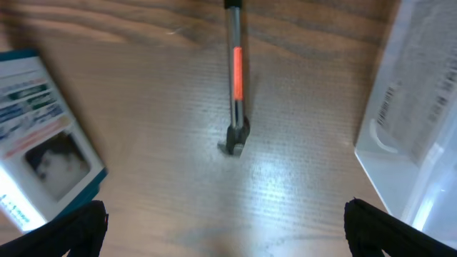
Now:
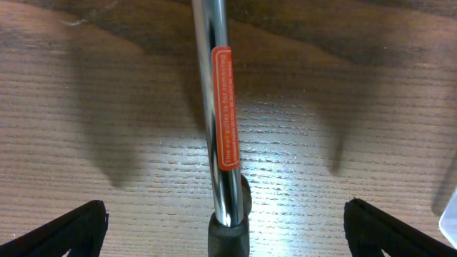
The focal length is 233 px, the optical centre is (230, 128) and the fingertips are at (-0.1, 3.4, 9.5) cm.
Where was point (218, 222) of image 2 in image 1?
[232, 125]
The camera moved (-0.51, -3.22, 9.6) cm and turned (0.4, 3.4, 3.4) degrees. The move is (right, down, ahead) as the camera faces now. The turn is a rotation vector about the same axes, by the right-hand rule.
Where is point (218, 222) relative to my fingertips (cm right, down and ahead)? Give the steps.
Same point in image 1: (232, 125)
Lens distortion: small
Without the rotation = (232, 125) rotated by (-0.4, -3.4, -3.4) degrees = (218, 127)
Disparity in y = 127 - 222 = -95 px
Pixels from centre = 127 - 128 = -1 px
Depth = (focal length × move down - pixels from centre × move ahead) / disparity = (233 × (-3.22) - (-1) × 9.6) / (-95) = (-750.26 - (-9.6)) / (-95) = -740.66 / (-95) = 7.8 cm
Right of the camera = (x - centre x) × depth / focal length = (218 - 230) × 7.8 / 233 = -0.4 cm
Down from the camera = (y - centre y) × depth / focal length = (222 - 128) × 7.8 / 233 = 3.1 cm
From the fingertips = (right, down, depth) - fingertips = (-0.4, 3.1, 7.8) - (-0.1, 3.4, 9.5) = (-0.3, -0.3, -1.7) cm
Between the fingers? yes
